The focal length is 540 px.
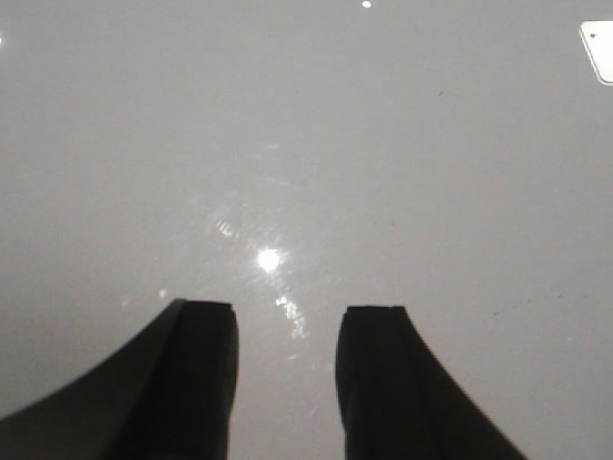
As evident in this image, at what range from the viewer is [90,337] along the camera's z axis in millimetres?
366

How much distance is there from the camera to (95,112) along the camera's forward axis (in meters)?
0.469

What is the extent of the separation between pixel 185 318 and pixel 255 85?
405 mm

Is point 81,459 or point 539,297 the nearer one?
point 81,459

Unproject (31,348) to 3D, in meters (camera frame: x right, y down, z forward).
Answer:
(-0.183, 0.079, 0.363)

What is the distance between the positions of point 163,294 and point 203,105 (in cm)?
17.8

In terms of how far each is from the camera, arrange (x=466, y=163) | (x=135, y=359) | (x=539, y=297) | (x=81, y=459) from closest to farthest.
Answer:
(x=81, y=459) < (x=135, y=359) < (x=539, y=297) < (x=466, y=163)

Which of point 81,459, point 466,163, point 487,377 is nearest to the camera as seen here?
point 81,459

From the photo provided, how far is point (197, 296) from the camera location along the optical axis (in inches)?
14.95

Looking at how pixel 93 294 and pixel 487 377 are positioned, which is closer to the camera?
pixel 487 377

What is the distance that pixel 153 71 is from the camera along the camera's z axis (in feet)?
1.620

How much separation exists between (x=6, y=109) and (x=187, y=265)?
0.237 metres

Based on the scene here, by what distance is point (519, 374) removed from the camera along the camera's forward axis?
0.350 metres

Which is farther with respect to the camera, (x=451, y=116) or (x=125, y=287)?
(x=451, y=116)

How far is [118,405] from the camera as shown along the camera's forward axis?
0.075 m

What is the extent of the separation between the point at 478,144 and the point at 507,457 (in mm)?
399

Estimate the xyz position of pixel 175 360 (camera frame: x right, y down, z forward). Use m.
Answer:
(-0.022, 0.022, 0.092)

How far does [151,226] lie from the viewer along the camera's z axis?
0.409 meters

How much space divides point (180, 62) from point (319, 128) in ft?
0.498

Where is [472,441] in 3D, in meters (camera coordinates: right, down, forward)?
(0.023, 0.029, 0.077)

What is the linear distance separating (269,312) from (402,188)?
142 mm

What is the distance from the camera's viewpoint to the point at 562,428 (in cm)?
33.3

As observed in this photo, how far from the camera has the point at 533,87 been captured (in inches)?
18.65
